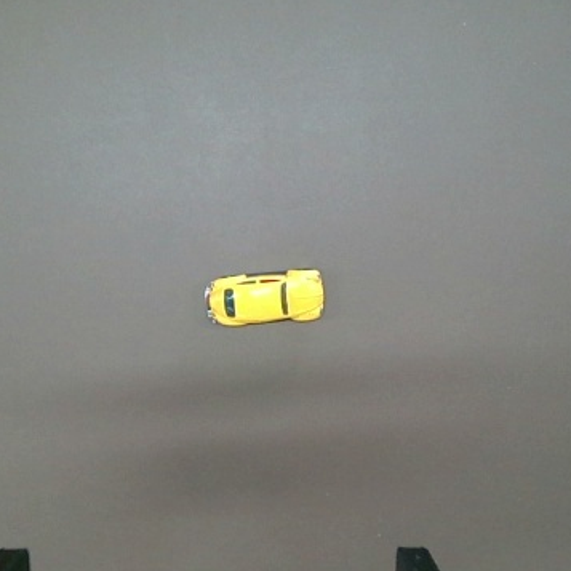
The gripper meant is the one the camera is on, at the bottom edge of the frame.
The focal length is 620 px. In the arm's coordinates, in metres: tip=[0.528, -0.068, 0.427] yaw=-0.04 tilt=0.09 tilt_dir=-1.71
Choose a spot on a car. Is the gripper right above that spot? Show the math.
Car: pixel (266, 296)
Going straight down, the gripper lands at: (246, 313)
Offset right in the image ≈ 0.018 m
Offset up in the image ≈ 0.016 m
Image right, in the arm's axes = (cos(yaw), sin(yaw)) = (cos(-0.04), sin(-0.04)) = (0.999, -0.040)
Image up, in the arm's axes = (-sin(yaw), cos(yaw)) = (0.040, 0.999)
Move = offset right · image right + offset up · image up = 0.018 · (0.999, -0.040) + 0.016 · (0.040, 0.999) = (0.019, 0.015) m
Goal = tip + move = (0.528, -0.068) + (0.019, 0.015) = (0.547, -0.053) m
Length of the move = √(0.019² + 0.015²) = 0.024 m
Lined up (within 0.02 m)? 0.024 ≥ 0.02, so no
